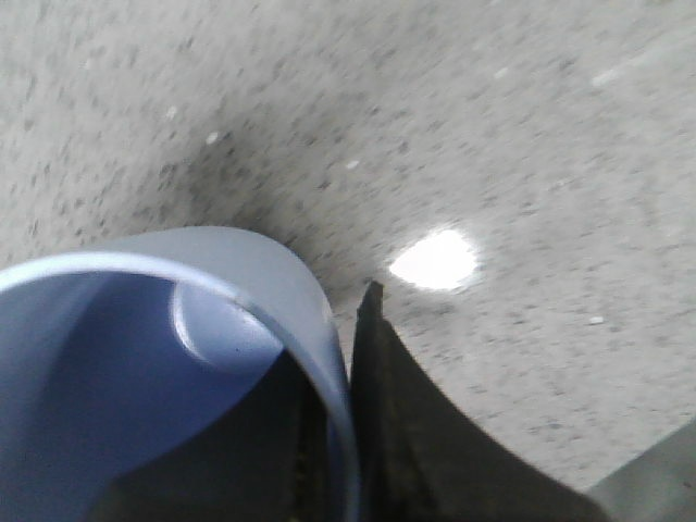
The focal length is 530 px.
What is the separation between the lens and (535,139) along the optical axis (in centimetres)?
20.6

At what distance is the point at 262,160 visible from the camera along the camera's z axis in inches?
8.15

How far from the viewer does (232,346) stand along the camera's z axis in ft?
0.64

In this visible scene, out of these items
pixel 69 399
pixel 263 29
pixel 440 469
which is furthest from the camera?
pixel 263 29

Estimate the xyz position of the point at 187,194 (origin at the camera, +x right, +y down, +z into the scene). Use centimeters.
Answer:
(-6.3, -1.7, 20.7)

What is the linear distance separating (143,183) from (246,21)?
7.4 centimetres

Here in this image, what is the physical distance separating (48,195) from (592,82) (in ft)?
0.70

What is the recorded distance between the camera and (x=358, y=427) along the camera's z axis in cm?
9.4

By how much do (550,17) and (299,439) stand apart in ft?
0.63

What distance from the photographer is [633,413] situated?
214 mm

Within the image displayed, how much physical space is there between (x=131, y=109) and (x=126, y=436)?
12.2 cm

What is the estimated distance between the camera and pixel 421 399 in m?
0.09

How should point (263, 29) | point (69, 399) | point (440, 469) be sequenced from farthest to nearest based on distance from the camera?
1. point (263, 29)
2. point (69, 399)
3. point (440, 469)

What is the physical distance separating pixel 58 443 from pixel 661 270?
0.695ft

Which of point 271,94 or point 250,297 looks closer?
point 250,297

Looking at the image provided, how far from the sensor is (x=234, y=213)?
0.682 feet

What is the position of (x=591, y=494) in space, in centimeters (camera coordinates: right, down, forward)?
(9.7, 10.3, 21.6)

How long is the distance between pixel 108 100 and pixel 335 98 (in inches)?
3.41

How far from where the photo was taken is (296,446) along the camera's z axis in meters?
0.07

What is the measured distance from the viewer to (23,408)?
116mm

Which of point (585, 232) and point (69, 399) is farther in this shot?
point (585, 232)

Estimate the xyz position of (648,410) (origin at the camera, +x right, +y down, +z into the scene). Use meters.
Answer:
(0.120, 0.069, 0.214)
